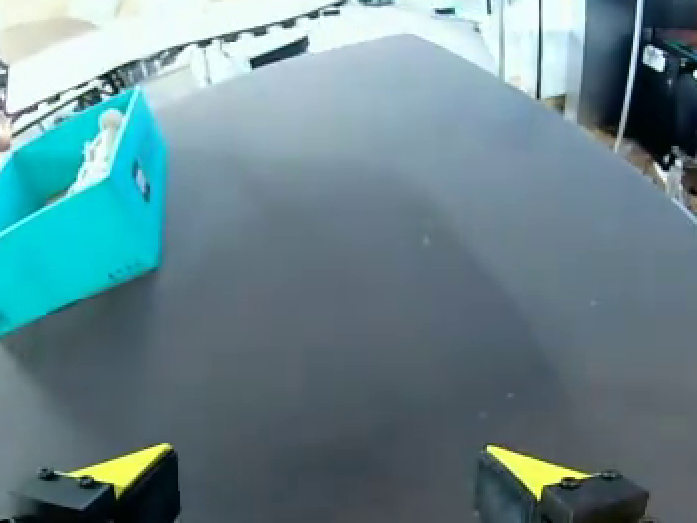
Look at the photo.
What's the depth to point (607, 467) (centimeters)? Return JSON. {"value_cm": 24.8}
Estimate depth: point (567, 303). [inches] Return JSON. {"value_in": 14.3}
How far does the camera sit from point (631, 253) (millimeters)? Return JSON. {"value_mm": 390}
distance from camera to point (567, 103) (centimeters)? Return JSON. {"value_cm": 188.9}
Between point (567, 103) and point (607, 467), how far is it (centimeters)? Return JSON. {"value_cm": 213.4}
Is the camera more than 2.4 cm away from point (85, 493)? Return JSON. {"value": true}
